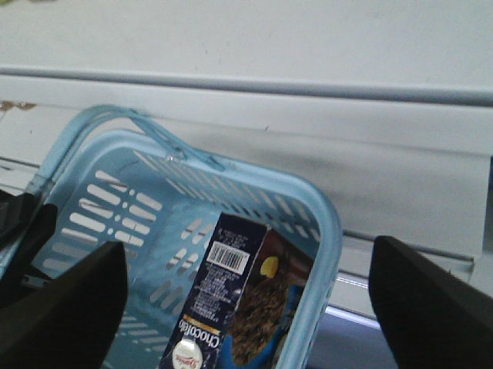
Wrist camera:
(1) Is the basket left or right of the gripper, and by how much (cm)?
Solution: left by 11.3cm
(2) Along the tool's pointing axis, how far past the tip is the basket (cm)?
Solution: 31.5cm
